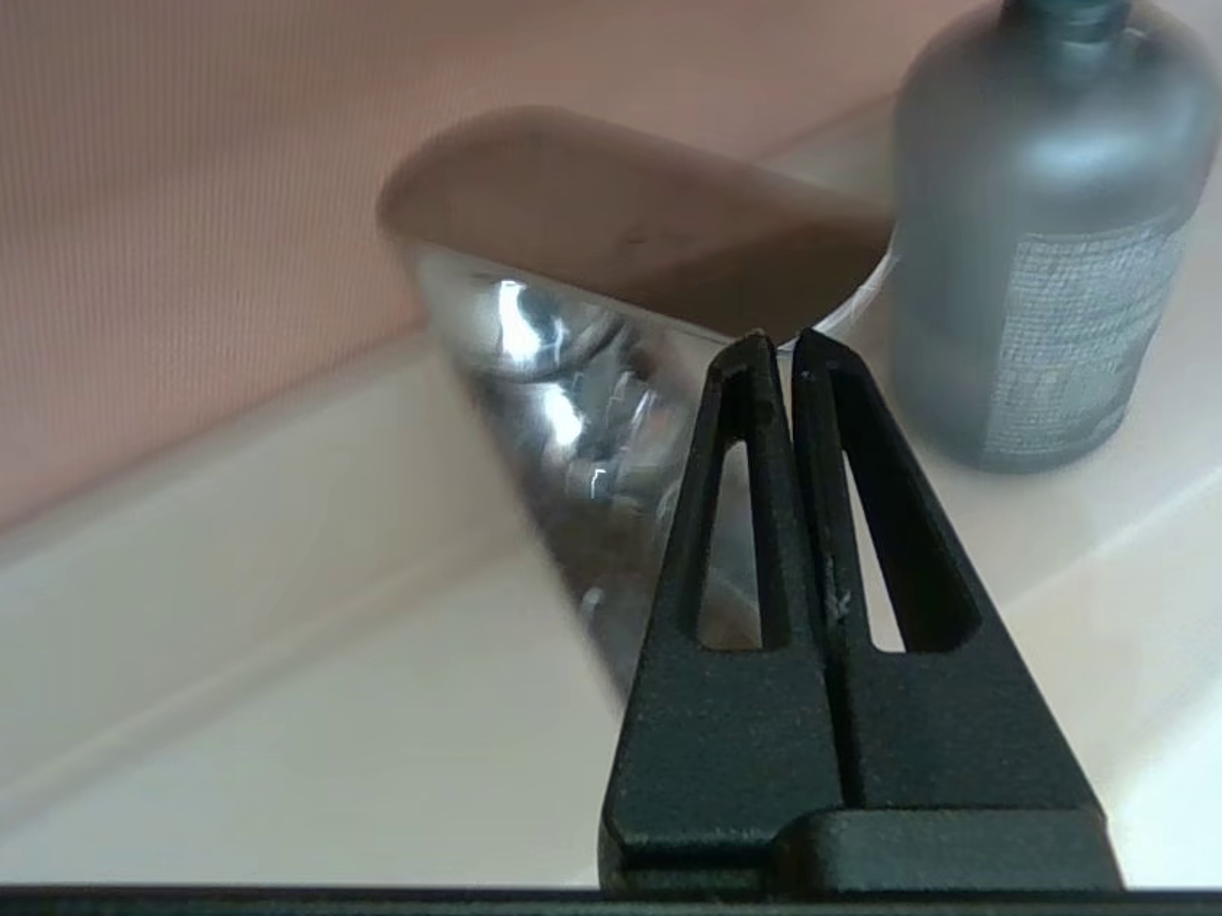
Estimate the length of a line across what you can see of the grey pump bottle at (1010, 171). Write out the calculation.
Actual size ≈ 6.6 cm
Endpoints: (894, 169), (1208, 175)
Apparent size = √((1208 - 894)² + (175 - 169)²) = 314 px
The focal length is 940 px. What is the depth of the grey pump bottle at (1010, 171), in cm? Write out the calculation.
Distance = focal length × actual size / apparent size = 940 × 6.6 / 314 = 19.8 cm
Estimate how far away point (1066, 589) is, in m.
0.28
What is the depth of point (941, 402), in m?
0.27
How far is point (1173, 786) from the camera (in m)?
0.32
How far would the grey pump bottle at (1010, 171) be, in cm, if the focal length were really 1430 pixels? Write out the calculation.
Distance = focal length × actual size / apparent size = 1430 × 6.6 / 314 = 30.1 cm
